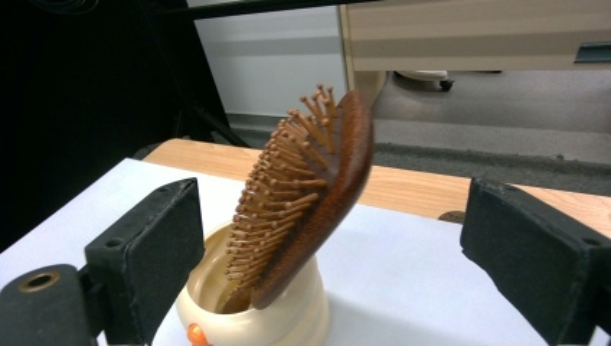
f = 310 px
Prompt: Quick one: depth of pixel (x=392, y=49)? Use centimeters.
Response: 126.4 centimeters

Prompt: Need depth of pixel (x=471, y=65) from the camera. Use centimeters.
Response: 118.3 centimeters

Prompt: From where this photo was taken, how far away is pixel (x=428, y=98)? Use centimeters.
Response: 170.8 centimeters

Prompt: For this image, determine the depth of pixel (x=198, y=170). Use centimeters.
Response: 52.2 centimeters

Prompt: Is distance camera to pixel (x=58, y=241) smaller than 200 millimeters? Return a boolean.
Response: false

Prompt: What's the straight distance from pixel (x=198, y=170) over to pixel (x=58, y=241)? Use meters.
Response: 0.210 meters

